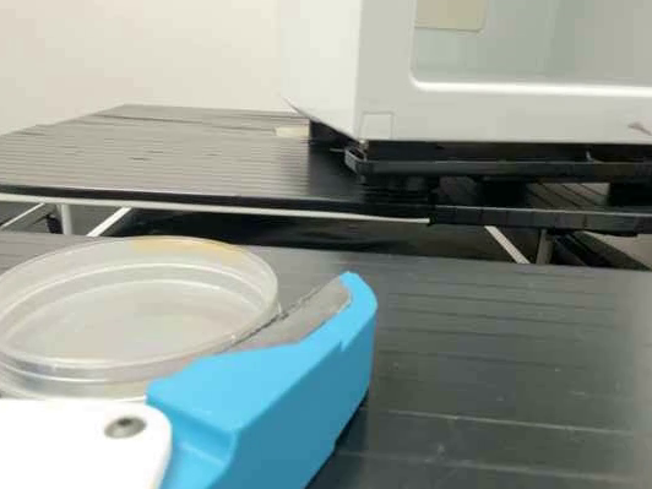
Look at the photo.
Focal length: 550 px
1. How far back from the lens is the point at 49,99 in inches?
35.3
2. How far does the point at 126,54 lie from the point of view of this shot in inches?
34.3
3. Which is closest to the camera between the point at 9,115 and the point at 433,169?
point at 433,169
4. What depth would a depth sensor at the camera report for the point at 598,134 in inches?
14.4
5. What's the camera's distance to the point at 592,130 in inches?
14.4
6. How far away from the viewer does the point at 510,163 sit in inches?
14.9
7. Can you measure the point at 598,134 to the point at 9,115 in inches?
35.5
